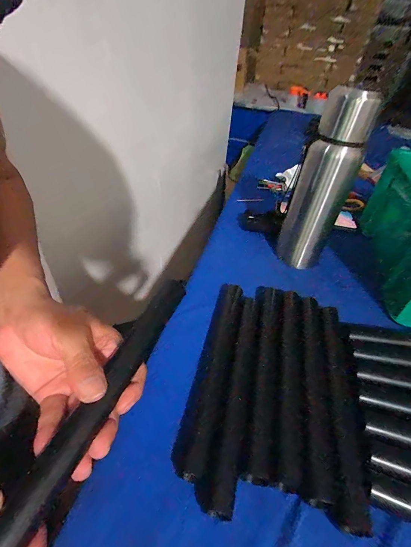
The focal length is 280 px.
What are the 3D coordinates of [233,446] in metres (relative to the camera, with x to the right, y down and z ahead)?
(0.025, 0.154, 0.247)

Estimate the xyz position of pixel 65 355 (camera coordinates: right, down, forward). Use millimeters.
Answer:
(-105, 62, 210)

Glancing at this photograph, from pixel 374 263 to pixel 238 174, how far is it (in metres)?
0.807

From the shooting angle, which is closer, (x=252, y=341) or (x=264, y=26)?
(x=252, y=341)

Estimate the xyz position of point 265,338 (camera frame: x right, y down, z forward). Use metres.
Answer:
(0.069, 0.075, 0.322)

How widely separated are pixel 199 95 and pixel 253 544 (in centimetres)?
115.4

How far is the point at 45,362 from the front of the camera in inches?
9.53

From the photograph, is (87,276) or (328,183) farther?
(87,276)

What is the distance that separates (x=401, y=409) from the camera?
0.901ft

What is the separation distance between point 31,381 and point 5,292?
84 millimetres

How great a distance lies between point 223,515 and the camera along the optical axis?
0.212 meters

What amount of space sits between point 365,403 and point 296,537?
0.429 feet

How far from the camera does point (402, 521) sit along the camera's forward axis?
0.693ft

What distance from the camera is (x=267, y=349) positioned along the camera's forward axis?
1.029 feet

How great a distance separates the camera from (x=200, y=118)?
40.45 inches

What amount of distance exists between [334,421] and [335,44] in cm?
264.9

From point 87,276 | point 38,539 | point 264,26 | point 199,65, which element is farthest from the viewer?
point 264,26

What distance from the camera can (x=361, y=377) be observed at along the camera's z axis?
11.68 inches

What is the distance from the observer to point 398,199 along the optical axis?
40.0 cm

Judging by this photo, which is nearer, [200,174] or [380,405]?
[380,405]

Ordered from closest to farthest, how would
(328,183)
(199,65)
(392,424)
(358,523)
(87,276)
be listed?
(358,523)
(392,424)
(328,183)
(87,276)
(199,65)

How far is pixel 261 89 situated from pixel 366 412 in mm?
1661

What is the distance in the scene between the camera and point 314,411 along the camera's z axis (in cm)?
26.8
